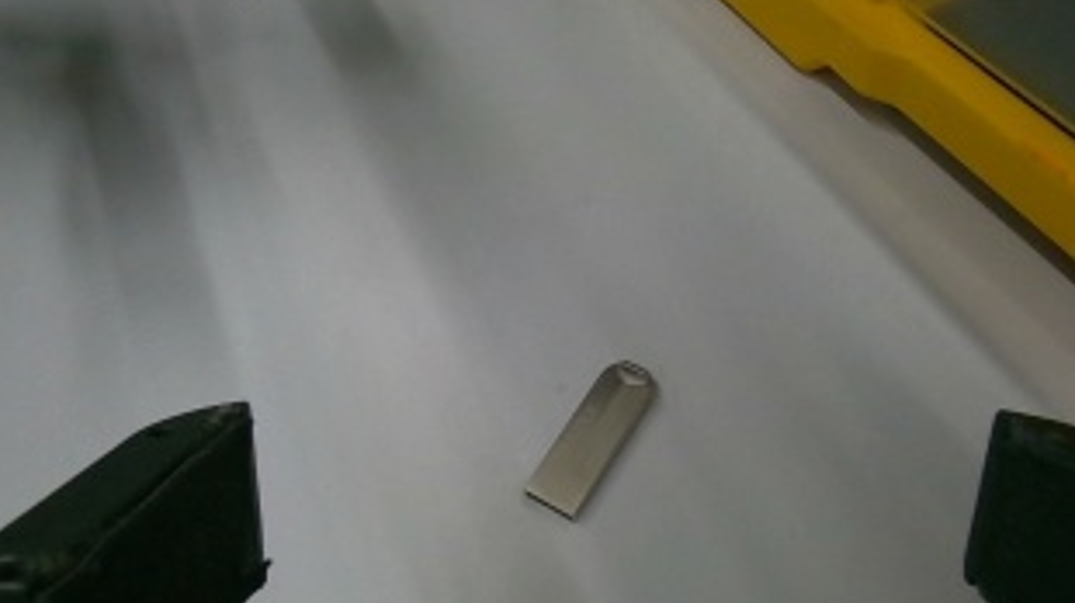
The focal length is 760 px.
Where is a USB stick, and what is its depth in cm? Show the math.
Location: (591, 438)
Edges: (548, 505), (641, 366)
Size in the image = √((641 - 548)² + (505 - 366)²) = 167 px
True size ≈ 3.9 cm
Distance = focal length × true size / size in the image = 760 × 3.9 / 167 = 17.7 cm
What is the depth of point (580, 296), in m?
0.190
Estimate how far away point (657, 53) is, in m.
0.236
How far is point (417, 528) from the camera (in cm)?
16.3
